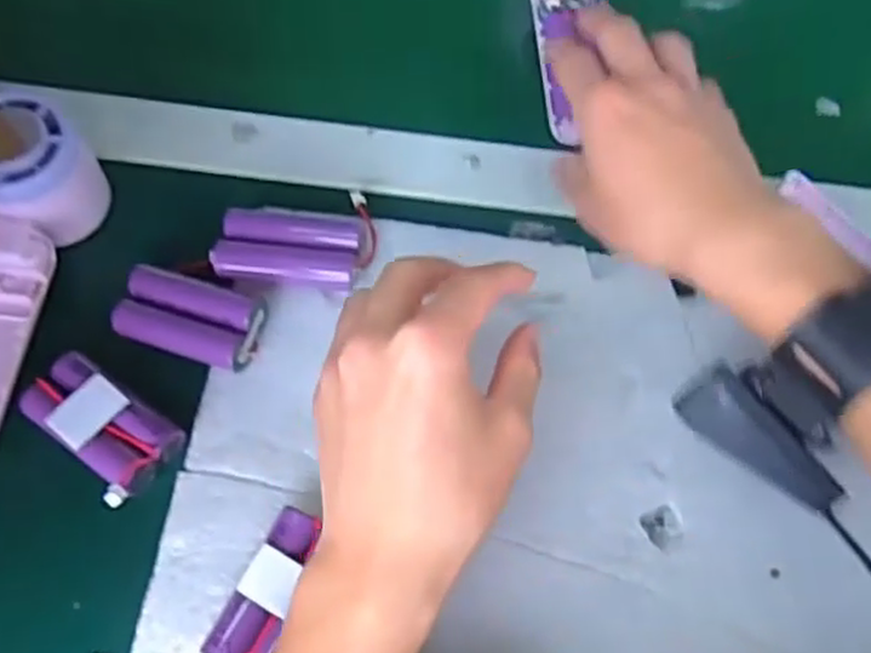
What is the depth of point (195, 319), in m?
0.38
